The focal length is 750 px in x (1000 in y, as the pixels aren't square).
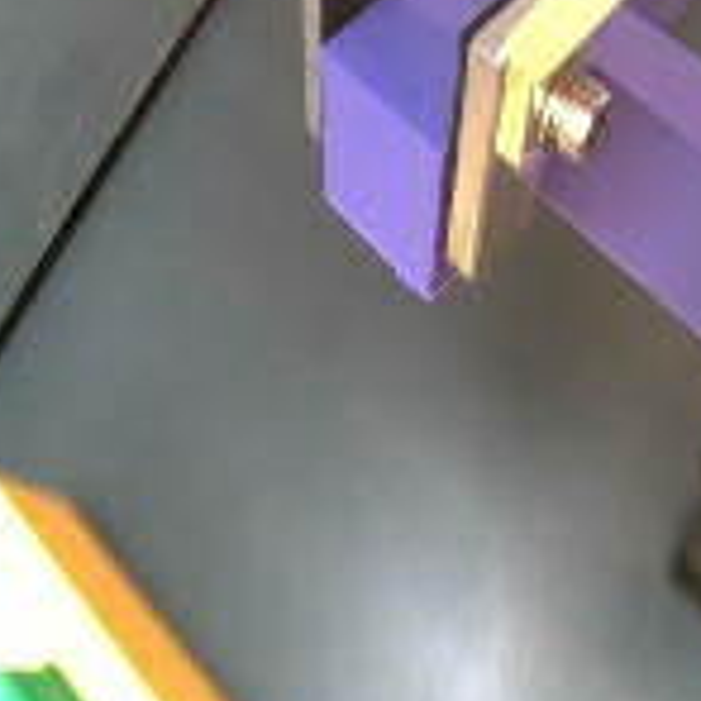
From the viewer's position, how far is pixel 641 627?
0.249m

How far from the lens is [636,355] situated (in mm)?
269

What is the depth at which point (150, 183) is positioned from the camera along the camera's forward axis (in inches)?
13.74

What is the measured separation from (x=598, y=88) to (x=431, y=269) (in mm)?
45

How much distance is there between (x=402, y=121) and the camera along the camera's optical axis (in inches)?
5.44

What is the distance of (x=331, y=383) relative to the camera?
300 millimetres

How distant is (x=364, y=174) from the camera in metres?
0.153

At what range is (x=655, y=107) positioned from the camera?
0.458 ft

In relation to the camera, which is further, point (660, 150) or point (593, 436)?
point (593, 436)

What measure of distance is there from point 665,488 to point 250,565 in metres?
0.154

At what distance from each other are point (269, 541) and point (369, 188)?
16.4cm

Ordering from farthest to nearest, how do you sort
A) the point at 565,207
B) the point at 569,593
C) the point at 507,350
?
the point at 507,350 > the point at 569,593 > the point at 565,207

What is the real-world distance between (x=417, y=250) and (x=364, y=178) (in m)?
0.016

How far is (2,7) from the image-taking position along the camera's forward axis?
0.322 m

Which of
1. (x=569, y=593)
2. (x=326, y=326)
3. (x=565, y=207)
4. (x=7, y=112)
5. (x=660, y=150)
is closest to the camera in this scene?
(x=660, y=150)

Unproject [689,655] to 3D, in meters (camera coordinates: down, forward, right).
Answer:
(0.075, 0.243, 0.111)

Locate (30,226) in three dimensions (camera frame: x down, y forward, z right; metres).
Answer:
(-0.042, 0.340, -0.145)

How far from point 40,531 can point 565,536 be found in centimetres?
18.5

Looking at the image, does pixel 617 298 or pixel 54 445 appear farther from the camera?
pixel 54 445

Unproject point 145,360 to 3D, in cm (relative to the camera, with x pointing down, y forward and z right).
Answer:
(0.3, 32.7, -8.9)

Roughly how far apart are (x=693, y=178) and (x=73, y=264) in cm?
28.7

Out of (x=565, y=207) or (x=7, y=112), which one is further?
(x=7, y=112)

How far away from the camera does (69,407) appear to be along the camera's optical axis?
33.3 centimetres
